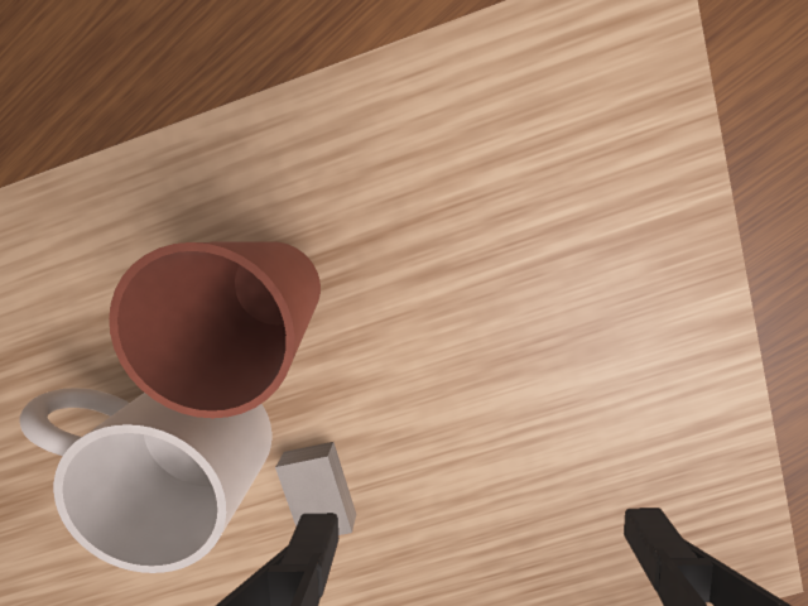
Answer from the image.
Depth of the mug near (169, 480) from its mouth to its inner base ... 6 centimeters
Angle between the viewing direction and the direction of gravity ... 15 degrees
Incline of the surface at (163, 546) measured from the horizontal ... 90 degrees
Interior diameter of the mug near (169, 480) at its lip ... 7 centimeters
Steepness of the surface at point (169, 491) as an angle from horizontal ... 89 degrees
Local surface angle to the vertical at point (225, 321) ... 7 degrees
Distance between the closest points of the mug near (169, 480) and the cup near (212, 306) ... 3 centimeters
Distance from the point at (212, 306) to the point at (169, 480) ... 12 centimeters
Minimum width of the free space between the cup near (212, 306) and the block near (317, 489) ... 7 centimeters
